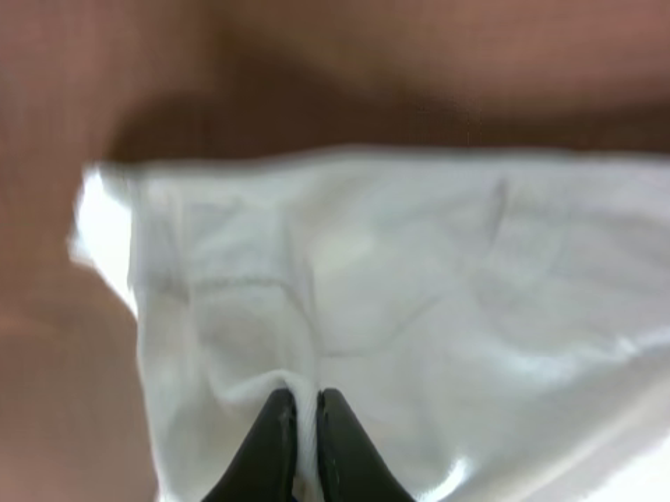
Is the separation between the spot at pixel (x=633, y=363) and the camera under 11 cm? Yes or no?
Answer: No.
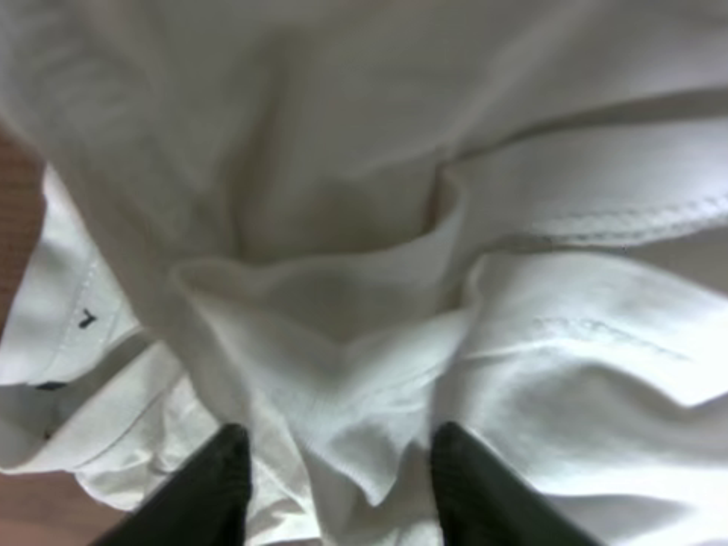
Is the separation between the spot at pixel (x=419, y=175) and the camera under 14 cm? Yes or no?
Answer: Yes.
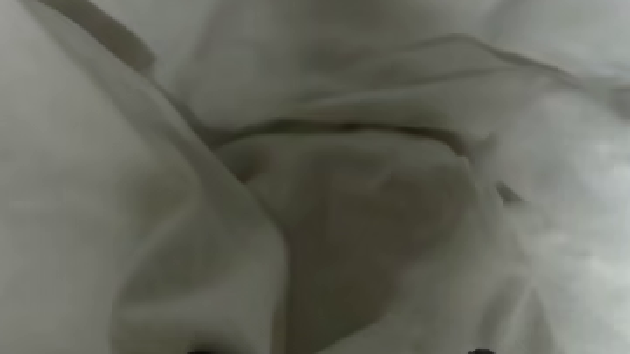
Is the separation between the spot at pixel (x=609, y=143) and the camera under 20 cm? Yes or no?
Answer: Yes.
